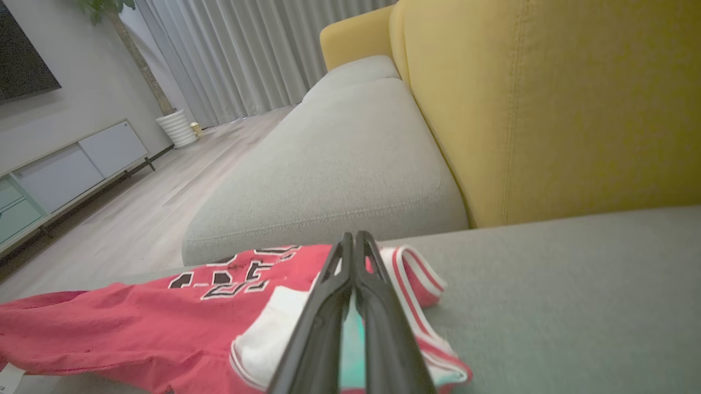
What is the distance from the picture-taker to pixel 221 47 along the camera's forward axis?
3.179 metres

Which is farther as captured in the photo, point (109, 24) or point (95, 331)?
point (109, 24)

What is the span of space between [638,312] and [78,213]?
309.2 centimetres

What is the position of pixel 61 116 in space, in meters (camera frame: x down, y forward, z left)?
(-0.854, 2.107, 2.392)

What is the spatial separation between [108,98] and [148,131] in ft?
1.500

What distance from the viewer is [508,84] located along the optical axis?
0.294 metres

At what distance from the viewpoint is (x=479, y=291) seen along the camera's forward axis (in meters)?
0.220

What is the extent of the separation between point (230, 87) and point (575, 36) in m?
3.954

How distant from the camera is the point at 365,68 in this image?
1757mm

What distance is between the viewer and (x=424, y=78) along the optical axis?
75.7 cm

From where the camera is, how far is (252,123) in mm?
3148

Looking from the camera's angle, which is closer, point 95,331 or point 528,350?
point 528,350

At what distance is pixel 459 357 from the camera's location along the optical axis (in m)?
0.178

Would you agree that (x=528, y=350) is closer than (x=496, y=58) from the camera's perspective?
Yes

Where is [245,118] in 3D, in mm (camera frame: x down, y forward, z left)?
(-1359, 3616, 1423)

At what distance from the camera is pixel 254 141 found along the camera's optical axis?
2.415 metres

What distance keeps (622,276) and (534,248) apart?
6.5 cm
